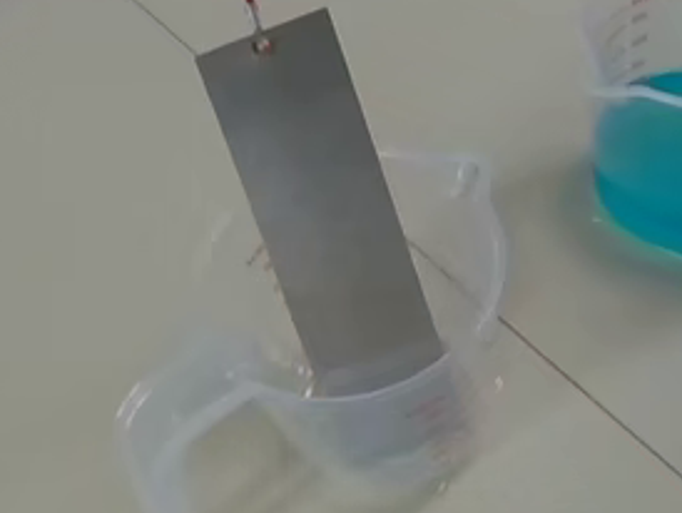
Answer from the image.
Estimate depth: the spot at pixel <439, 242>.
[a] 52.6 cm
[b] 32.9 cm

[b]

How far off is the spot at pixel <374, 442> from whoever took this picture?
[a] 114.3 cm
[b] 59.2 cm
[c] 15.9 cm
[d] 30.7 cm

[d]

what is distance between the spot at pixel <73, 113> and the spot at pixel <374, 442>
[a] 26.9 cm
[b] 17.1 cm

[a]

